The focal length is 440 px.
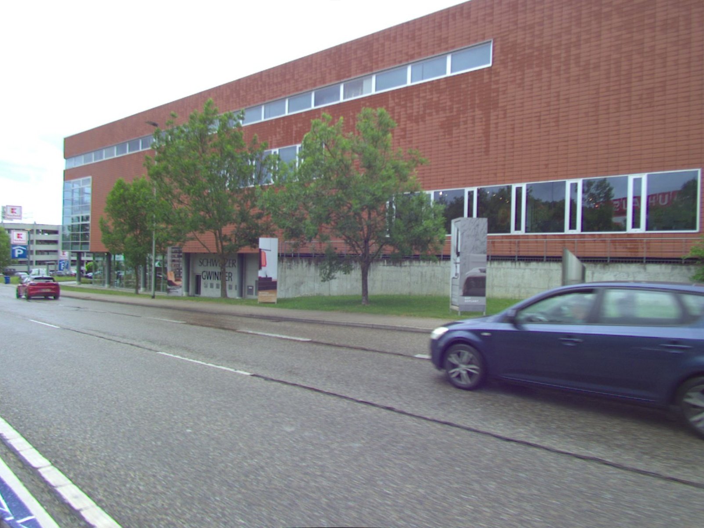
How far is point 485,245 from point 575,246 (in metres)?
9.16

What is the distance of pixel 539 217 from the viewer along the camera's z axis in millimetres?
27219

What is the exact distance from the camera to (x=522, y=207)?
22.5 meters

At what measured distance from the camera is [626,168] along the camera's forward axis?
19993 millimetres

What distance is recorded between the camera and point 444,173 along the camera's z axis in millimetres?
24888

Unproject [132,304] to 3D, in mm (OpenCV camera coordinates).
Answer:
(-11834, 2141, 23295)

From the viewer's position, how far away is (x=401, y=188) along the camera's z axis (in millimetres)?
16040

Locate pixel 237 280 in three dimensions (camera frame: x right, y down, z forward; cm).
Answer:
(-959, 131, 3653)

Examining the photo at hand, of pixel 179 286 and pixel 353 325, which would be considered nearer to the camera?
pixel 353 325

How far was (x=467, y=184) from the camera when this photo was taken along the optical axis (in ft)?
79.2

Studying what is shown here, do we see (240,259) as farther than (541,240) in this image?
Yes

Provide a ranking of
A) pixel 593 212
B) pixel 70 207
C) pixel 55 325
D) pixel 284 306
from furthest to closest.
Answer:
pixel 70 207, pixel 593 212, pixel 284 306, pixel 55 325

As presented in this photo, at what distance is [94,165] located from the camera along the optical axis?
48.5 m

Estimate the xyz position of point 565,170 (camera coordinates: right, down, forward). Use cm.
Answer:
(1025, -438, 2145)

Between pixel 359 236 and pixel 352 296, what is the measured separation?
569 centimetres

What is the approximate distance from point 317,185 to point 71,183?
48.1 m

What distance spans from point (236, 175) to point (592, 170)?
17.7 m

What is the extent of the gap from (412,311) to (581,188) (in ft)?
37.1

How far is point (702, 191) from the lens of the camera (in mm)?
18512

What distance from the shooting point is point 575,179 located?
69.5 feet

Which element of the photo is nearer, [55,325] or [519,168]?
[55,325]

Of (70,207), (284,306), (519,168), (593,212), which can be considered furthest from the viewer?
(70,207)

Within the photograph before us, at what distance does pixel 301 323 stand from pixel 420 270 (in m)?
10.8
